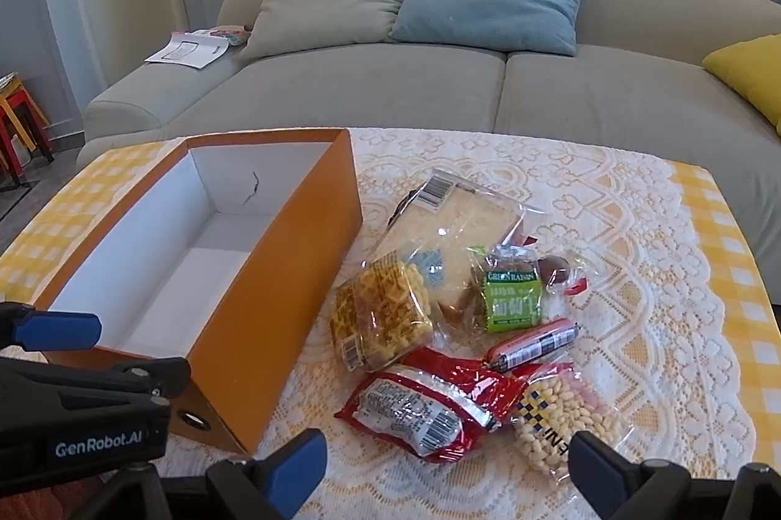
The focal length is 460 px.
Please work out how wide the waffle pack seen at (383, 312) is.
8.6 cm
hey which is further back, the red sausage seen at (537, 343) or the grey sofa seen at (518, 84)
the grey sofa
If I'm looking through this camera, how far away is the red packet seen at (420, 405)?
30.6 cm
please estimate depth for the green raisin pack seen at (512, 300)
37.3 cm
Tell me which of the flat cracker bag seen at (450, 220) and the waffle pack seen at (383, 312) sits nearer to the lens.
the waffle pack
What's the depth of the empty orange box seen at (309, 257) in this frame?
37.6 cm
